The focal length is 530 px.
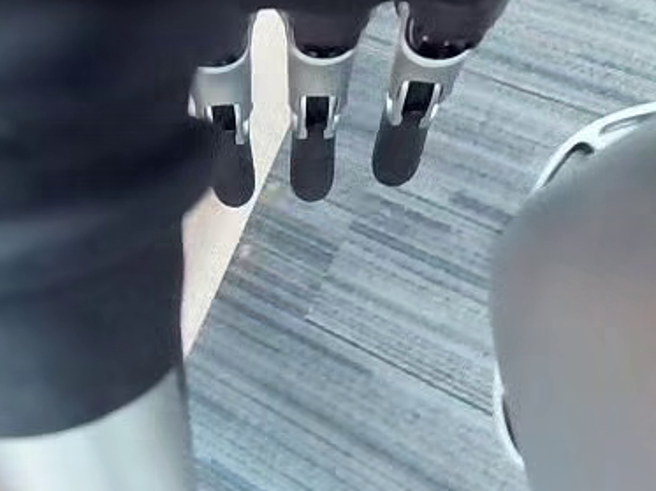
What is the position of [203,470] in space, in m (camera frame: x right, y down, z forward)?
(-0.153, 0.277, 0.615)

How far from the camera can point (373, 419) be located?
585 mm

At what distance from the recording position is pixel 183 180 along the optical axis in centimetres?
5.0

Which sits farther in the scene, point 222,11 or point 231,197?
point 231,197

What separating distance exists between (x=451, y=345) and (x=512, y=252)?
0.451 m

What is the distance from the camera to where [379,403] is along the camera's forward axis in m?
0.587

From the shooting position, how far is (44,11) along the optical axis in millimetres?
37

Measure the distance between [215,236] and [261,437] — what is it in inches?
9.55

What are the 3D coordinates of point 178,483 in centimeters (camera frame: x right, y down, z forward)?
(-1.8, 2.9, 6.0)

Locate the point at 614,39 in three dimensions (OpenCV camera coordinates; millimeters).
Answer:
(268, -192, 586)

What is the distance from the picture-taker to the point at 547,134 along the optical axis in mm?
587

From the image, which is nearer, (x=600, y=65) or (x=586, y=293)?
(x=586, y=293)

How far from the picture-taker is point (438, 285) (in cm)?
59.0

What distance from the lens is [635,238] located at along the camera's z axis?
0.369ft

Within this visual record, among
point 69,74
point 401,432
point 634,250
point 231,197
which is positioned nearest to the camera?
point 69,74

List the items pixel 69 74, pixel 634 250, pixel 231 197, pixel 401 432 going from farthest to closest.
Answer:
pixel 401 432 > pixel 231 197 > pixel 634 250 > pixel 69 74

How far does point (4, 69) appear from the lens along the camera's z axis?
0.036m

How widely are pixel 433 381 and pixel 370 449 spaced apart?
104 mm

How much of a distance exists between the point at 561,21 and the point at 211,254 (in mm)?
421

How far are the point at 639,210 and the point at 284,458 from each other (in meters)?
0.559

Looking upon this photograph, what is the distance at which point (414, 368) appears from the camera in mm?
584

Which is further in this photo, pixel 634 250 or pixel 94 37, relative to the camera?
pixel 634 250

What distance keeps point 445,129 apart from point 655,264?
0.517 meters
